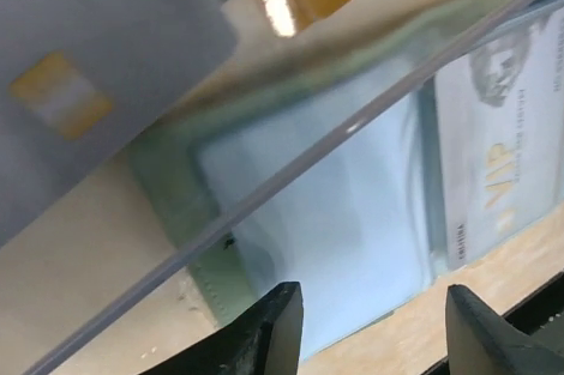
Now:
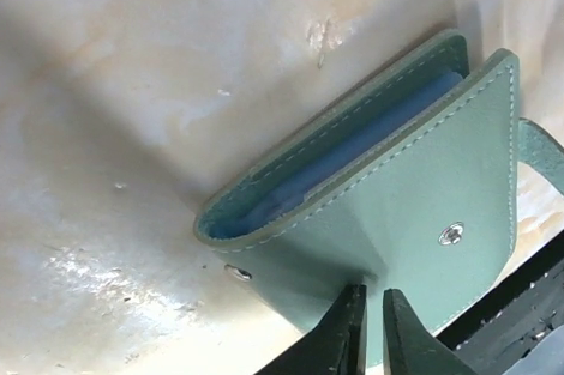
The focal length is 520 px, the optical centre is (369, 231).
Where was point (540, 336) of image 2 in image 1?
out of view
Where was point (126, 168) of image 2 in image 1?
out of view
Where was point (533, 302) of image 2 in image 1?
out of view
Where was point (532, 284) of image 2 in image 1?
out of view
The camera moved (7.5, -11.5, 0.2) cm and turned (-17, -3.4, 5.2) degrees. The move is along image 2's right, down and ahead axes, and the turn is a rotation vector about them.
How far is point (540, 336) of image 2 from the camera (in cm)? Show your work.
In image 1: out of view, so can't triangulate
Depth by eye ≈ 35.9 cm
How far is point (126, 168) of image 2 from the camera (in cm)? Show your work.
In image 1: out of view, so can't triangulate
Depth by eye ≈ 9.5 cm
